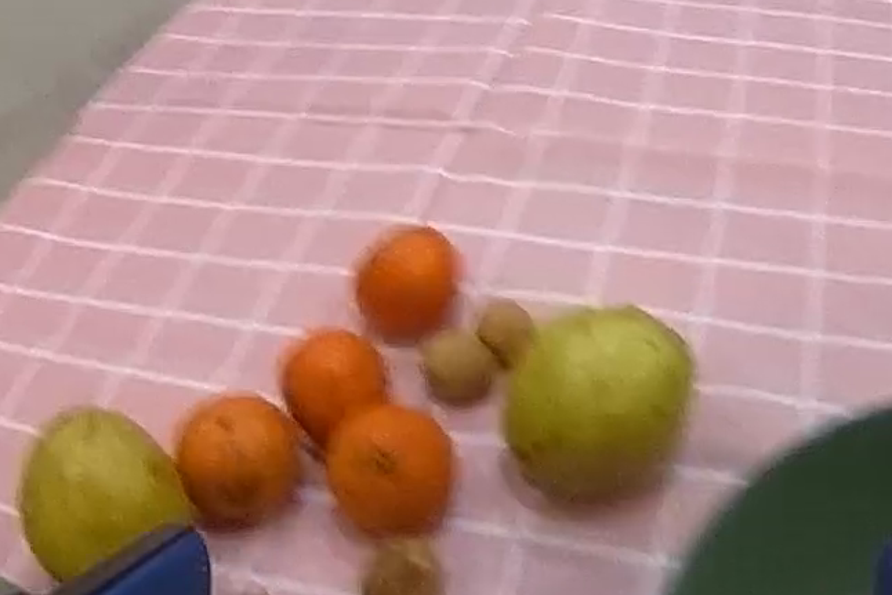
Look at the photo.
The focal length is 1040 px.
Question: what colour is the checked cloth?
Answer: pink with white lines

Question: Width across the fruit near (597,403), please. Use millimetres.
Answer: 62

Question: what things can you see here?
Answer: oranges, large yellow-green fruits, small brown round things, a checked tablecloth, a dark green object and a blue object at the edge

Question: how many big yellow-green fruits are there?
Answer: there are two of them.

